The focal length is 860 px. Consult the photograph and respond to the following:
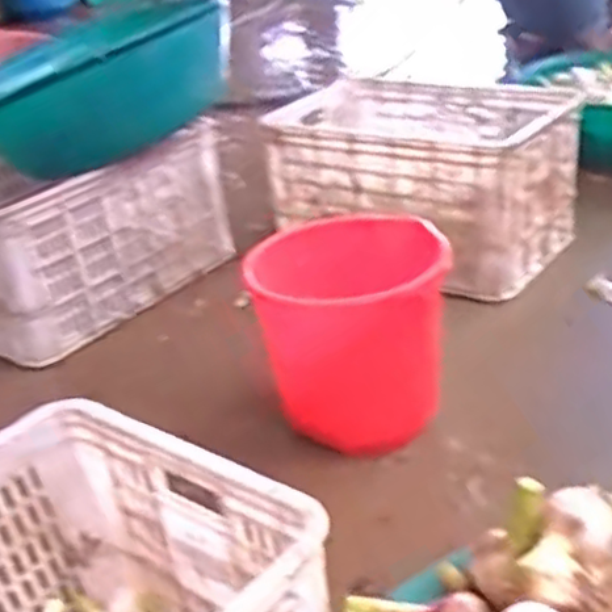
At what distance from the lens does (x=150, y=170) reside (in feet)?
5.452

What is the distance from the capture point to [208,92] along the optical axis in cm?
165.0

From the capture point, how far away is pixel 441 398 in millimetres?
1265

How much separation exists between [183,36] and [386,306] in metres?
0.687

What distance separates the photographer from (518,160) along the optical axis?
55.52 inches

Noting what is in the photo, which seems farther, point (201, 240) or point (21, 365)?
point (201, 240)

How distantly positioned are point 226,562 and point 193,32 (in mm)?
1022

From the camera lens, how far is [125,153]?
1.691 metres

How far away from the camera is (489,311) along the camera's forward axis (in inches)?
59.23

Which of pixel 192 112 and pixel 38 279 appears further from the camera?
pixel 192 112

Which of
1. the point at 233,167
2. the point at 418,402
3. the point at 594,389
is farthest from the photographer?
the point at 233,167

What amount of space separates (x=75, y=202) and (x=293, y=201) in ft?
1.509

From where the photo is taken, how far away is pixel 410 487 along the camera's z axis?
114.6cm

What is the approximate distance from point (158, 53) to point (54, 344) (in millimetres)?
547

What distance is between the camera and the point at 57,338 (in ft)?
5.158

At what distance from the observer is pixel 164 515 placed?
2.747ft

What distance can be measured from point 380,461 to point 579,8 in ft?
6.447

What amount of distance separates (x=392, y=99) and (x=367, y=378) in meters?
0.841

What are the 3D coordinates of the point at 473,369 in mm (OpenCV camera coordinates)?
(265, 101, 1336)

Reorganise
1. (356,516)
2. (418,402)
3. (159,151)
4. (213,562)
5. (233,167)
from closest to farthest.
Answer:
(213,562), (356,516), (418,402), (159,151), (233,167)

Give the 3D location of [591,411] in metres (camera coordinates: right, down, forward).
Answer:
(0.450, 0.166, 1.320)

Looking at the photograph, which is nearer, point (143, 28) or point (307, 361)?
point (307, 361)

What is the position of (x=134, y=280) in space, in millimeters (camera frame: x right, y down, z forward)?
(-327, -48, 1664)
